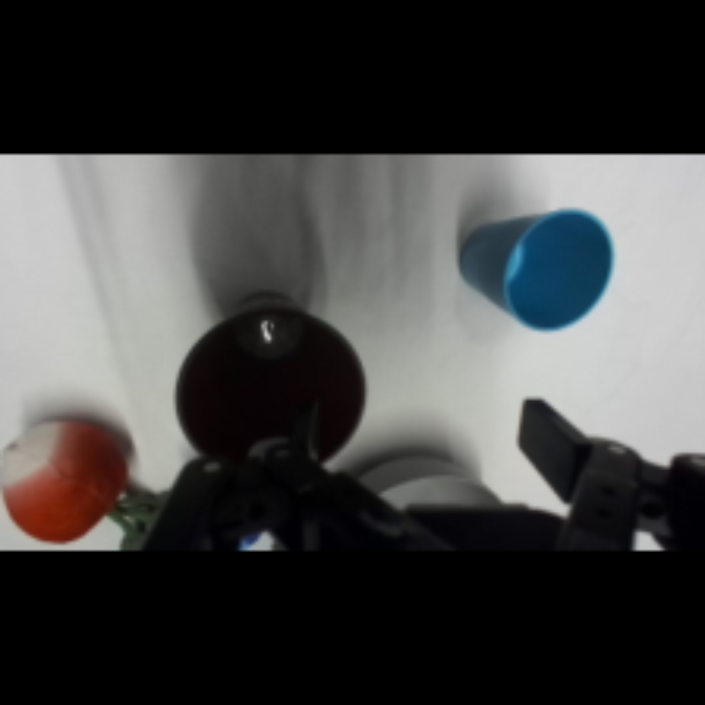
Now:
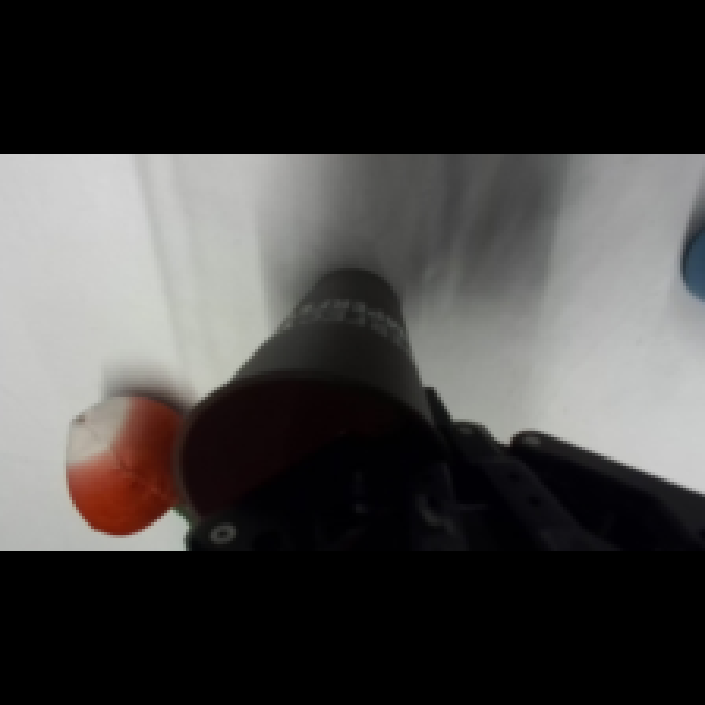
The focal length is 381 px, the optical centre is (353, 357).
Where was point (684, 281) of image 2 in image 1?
[466, 280]
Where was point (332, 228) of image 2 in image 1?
[223, 264]
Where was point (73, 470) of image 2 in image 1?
[12, 490]
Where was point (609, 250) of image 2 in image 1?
[417, 264]
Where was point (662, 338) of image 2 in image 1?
[463, 319]
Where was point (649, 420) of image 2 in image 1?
[469, 376]
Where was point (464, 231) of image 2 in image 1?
[320, 259]
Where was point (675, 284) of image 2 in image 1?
[461, 283]
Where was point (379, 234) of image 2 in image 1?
[260, 265]
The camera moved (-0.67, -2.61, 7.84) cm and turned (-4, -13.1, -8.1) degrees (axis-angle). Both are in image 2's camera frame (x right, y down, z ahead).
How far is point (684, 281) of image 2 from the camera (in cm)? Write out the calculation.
Match in image 1: (466, 280)
Lens distortion: small
Without the rotation = (466, 280) rotated by (4, 13.1, 8.1) degrees = (586, 268)
Disparity in x = 586 - 684 = -98 px
Pixels from centre = 586 - 353 = 233 px
Depth = (focal length * move right - pixels from centre * move ahead) / disparity = (381 * (-0.67) - 233 * 7.84) / (-98) = (-255.27 - 1826.72) / (-98) = -2081.99 / (-98) = 21.2 cm
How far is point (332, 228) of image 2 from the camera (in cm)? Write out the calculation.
Match in image 1: (223, 264)
Lens distortion: small
Without the rotation = (223, 264) rotated by (4, 13.1, 8.1) degrees = (328, 229)
Disparity in x = 328 - 332 = -4 px, too small to triangulate
Depth: about 21.5 cm
